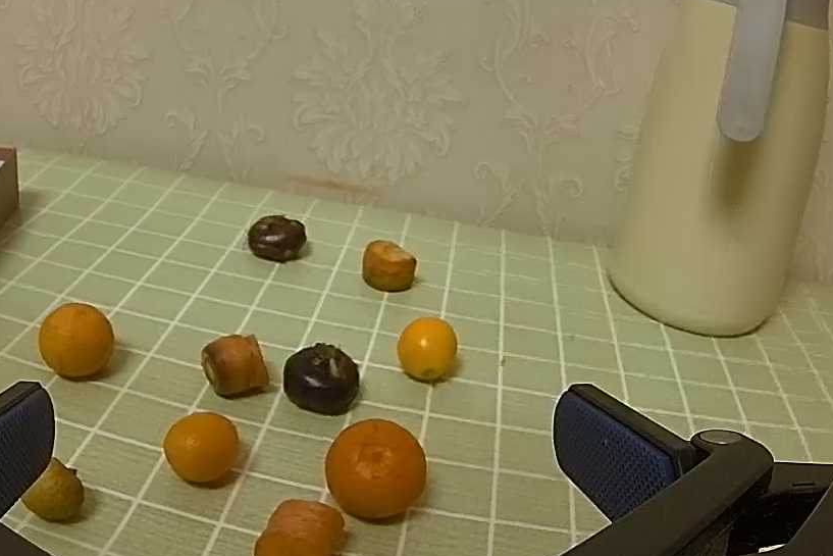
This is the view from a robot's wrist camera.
Compared with the spot now at the image centre, does the cream thermos jug near (731, 135) slip out of the picture earlier or later when the camera turns left? earlier
Which side of the small yellow-orange fruit near (427, 349) would I tap, right or left as seen in the image, to move it farther from the cream thermos jug near (731, 135)? right
